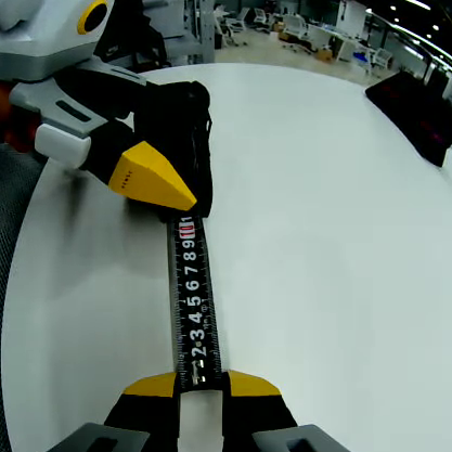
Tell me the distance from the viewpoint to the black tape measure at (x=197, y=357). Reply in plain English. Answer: The range from the camera to the black tape measure at (x=197, y=357) is 0.108 meters.
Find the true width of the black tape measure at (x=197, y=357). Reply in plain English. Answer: The true width of the black tape measure at (x=197, y=357) is 0.022 meters.
